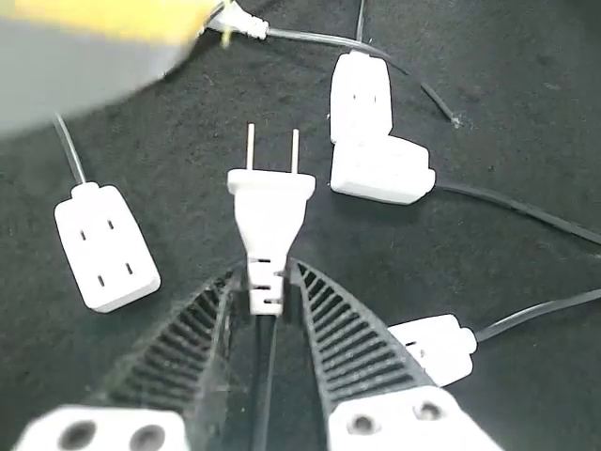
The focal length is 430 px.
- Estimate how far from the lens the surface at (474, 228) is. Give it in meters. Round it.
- 0.24 meters.
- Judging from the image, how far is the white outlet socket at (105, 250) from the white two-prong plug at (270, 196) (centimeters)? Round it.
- 9 centimeters.
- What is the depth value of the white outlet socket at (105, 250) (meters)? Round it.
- 0.18 meters.
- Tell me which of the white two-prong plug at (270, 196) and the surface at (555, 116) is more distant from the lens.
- The surface at (555, 116).
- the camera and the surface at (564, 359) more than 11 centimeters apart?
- Yes.
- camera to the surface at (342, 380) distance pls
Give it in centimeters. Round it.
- 9 centimeters.
